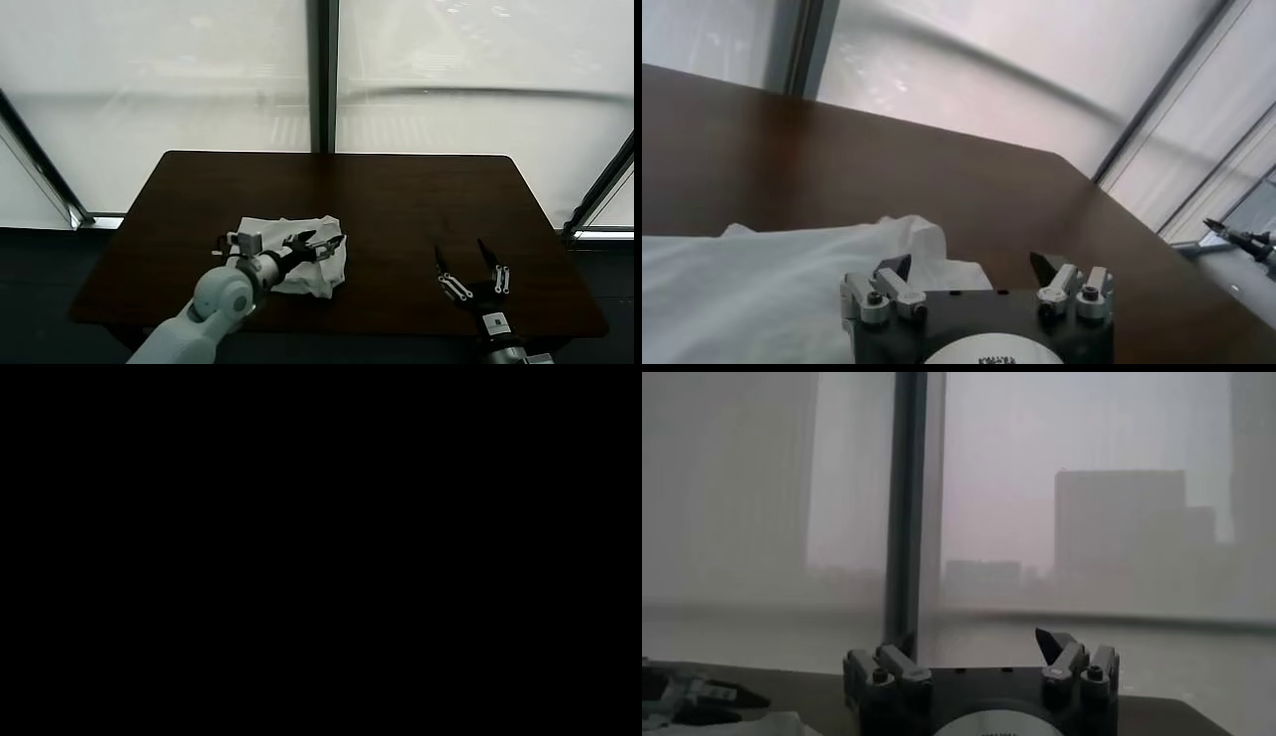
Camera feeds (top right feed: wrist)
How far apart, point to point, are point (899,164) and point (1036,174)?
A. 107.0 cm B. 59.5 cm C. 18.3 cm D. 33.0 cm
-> D
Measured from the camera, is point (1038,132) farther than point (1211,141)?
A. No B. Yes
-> A
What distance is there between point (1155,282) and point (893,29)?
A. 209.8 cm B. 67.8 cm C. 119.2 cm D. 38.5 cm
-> B
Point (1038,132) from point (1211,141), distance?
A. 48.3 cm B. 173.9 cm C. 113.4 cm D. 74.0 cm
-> C
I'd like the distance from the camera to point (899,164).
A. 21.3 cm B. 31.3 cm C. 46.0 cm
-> C
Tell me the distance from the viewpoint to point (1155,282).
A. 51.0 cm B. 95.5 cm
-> A
